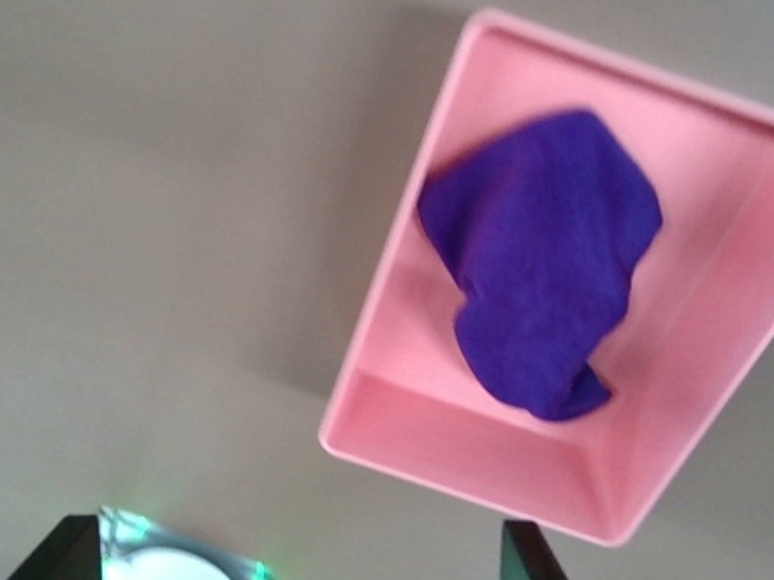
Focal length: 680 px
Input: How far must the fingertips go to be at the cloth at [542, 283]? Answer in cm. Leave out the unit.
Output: 36.8
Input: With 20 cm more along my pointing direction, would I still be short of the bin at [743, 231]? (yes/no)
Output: Yes
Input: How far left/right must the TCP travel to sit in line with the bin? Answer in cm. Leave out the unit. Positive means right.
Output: 28.7
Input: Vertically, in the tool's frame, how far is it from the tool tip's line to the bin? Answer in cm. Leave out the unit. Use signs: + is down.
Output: -6.2
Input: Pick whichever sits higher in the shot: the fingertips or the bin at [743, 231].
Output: The bin at [743, 231]
